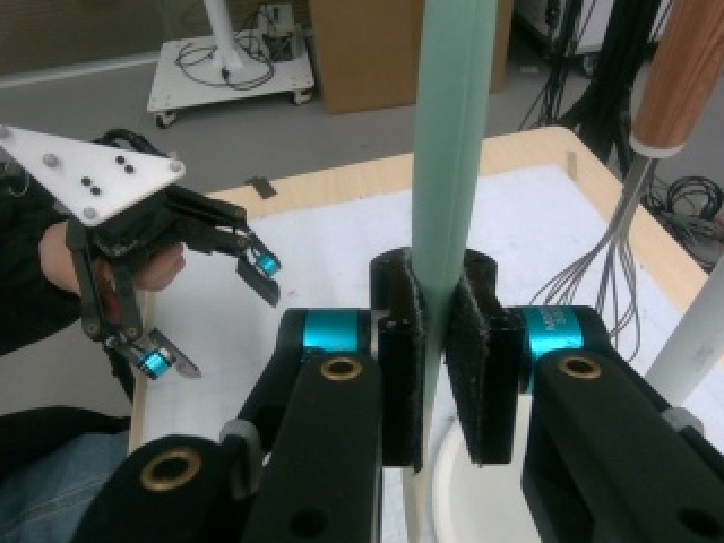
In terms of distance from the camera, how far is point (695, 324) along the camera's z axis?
0.182 metres

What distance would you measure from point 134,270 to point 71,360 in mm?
1186

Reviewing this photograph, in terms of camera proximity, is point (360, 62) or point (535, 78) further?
point (535, 78)

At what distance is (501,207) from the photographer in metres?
0.581

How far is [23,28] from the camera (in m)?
2.237

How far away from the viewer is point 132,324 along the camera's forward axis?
312 millimetres

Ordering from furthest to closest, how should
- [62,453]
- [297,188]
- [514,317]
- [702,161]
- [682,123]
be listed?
[702,161] → [297,188] → [62,453] → [682,123] → [514,317]

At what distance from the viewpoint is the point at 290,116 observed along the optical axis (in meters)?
1.965

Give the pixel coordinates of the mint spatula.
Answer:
[449, 145]

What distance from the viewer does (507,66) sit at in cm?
213.2

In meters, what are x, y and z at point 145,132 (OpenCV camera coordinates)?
(-0.858, -0.555, 1.979)

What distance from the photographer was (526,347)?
0.079 meters

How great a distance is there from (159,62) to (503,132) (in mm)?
1540

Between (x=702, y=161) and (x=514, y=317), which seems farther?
(x=702, y=161)

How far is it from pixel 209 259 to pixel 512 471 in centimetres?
38.6

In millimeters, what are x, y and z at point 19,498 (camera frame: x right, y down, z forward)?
(-315, 209, 460)

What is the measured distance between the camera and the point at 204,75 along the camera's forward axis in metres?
2.085

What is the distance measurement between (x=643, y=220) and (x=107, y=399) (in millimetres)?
1222
